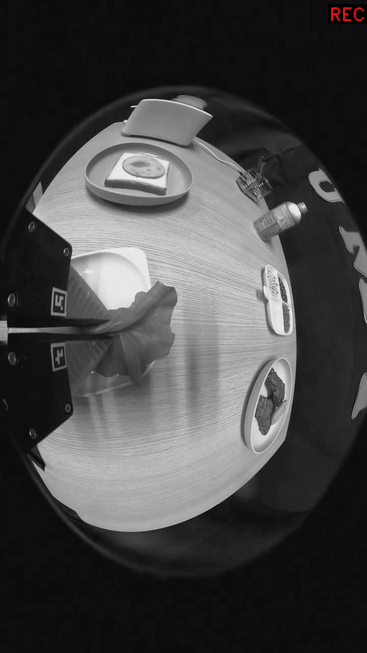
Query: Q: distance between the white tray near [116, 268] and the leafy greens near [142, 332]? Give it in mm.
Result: 79
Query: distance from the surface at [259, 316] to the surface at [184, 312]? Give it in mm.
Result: 182
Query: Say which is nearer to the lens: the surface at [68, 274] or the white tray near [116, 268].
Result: surface at [68, 274]
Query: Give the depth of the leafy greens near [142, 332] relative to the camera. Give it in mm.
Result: 149
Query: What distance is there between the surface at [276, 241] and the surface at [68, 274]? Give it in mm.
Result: 621
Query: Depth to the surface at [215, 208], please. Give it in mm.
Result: 264
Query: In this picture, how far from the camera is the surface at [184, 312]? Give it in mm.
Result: 204
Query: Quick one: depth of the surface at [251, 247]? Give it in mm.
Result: 301
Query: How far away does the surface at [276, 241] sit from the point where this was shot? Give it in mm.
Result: 400
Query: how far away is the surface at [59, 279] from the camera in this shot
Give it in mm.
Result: 61
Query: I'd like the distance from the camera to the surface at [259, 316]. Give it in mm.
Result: 277
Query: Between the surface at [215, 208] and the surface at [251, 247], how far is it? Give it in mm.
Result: 121
